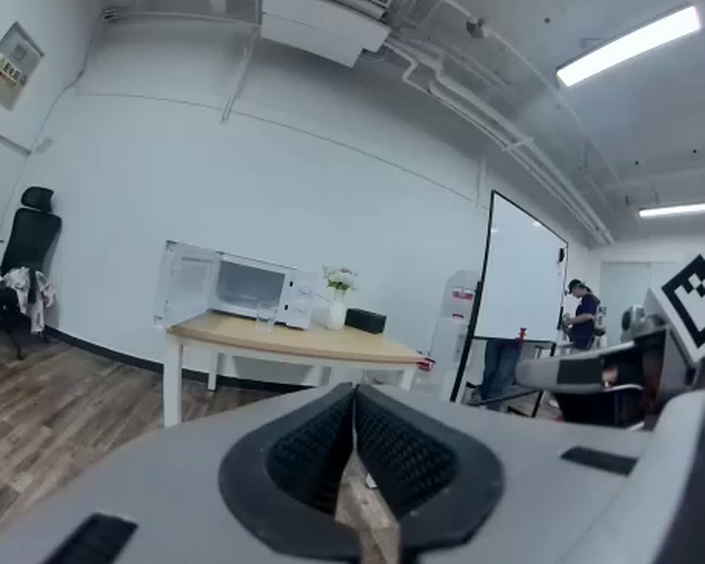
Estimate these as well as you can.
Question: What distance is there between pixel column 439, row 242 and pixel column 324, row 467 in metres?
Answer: 2.38 m.

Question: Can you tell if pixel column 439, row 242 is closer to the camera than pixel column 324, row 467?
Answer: No.

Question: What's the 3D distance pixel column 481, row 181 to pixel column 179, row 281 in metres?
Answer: 2.99 m.

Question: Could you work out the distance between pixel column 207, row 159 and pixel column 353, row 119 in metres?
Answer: 1.33 m.

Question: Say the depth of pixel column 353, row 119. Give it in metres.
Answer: 1.87 m.

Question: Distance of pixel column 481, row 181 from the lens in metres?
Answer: 2.42 m.

